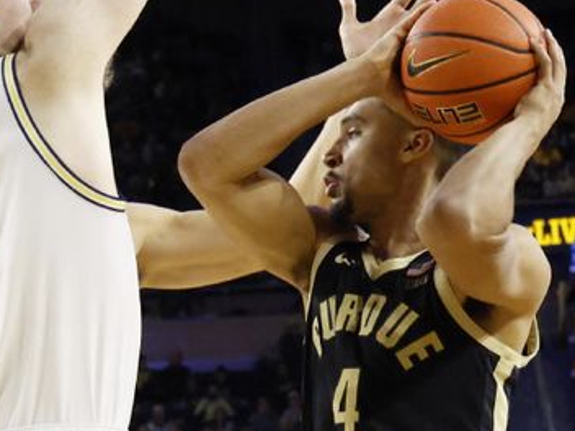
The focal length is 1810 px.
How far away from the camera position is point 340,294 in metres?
4.25

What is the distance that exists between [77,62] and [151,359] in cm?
2206

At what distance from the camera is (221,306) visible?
84.5 feet

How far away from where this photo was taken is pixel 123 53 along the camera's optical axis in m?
28.2

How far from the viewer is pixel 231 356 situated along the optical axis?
996 inches

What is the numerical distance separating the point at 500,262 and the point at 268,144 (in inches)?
22.8

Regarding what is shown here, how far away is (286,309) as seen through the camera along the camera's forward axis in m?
25.7

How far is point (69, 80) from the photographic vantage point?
343 cm

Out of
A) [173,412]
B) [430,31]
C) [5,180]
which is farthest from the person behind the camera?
[173,412]

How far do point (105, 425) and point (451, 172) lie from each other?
0.99m

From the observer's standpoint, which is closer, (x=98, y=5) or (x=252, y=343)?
(x=98, y=5)

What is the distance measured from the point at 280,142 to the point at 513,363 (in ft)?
2.39

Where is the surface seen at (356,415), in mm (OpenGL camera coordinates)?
(155, -449, -4125)

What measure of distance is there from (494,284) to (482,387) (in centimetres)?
28

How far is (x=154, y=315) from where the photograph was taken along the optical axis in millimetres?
25342

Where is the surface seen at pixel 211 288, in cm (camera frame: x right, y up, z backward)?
(-109, -104, -2592)

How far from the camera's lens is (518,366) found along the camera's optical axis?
4171 mm

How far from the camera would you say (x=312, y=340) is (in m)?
4.28

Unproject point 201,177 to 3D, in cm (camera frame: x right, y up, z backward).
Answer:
(-20, 9, -413)

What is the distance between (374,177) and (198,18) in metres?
24.9

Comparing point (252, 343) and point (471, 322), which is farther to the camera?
point (252, 343)

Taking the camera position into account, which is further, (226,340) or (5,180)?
(226,340)

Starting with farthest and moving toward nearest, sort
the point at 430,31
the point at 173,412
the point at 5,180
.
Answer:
1. the point at 173,412
2. the point at 430,31
3. the point at 5,180
